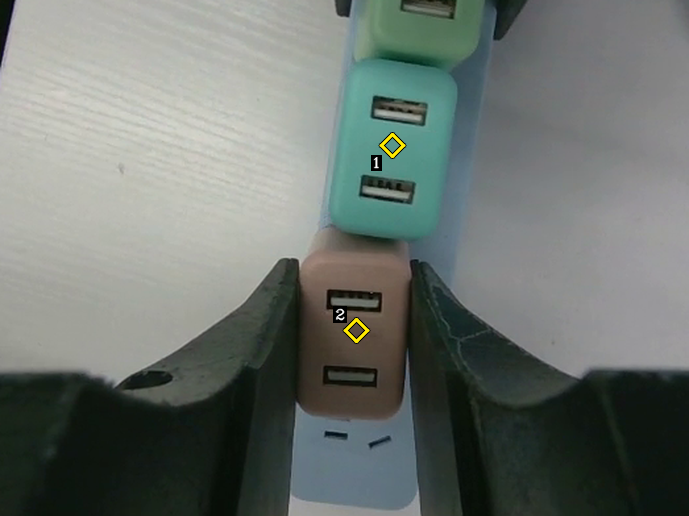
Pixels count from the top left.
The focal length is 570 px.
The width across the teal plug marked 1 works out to 1 in.
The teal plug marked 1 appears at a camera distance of 5 in.
